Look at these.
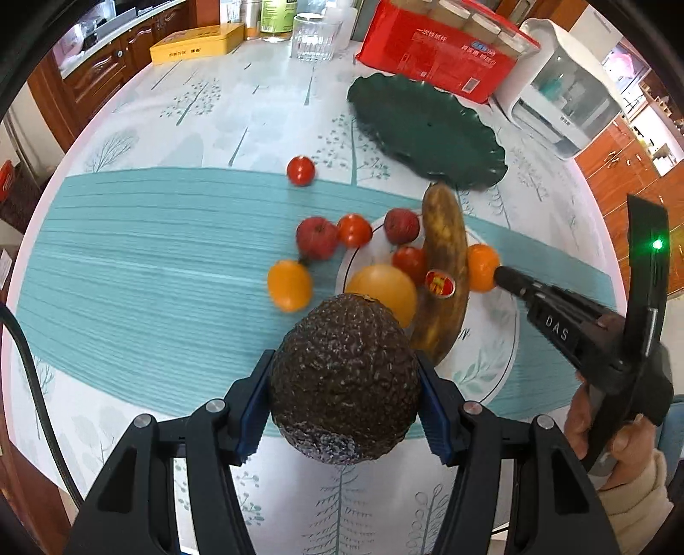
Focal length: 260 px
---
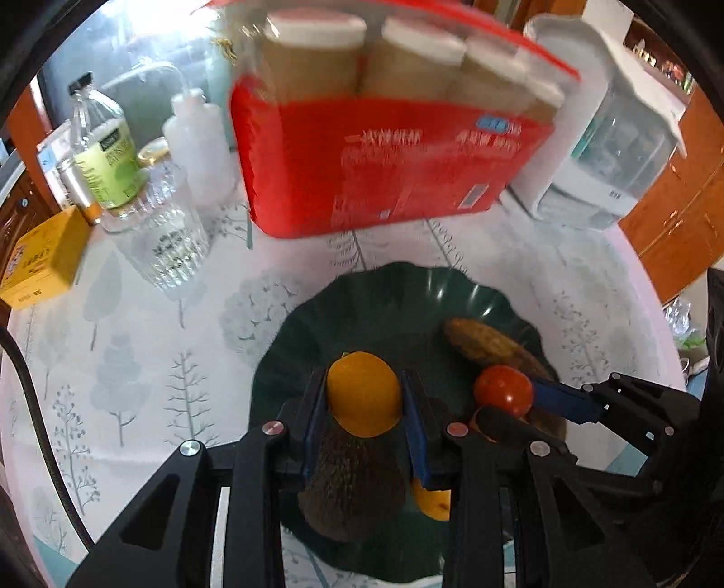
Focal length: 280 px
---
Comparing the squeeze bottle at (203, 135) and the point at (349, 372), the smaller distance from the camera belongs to the point at (349, 372).
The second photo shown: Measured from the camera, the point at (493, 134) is 17.3 centimeters away.
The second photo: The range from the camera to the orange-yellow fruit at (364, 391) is 10.4 centimeters.
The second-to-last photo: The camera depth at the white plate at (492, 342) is 22.6 centimeters.
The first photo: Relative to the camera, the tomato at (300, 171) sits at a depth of 21.6 centimeters.
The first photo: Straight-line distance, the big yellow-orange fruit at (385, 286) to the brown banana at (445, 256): 5.1 centimeters.
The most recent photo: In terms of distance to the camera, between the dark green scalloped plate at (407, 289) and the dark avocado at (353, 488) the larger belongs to the dark green scalloped plate.
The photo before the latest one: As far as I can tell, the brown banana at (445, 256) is 17.5 centimeters from the camera.
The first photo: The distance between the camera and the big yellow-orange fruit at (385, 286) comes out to 16.8 centimeters.
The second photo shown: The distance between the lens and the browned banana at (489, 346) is 18.7 centimeters.
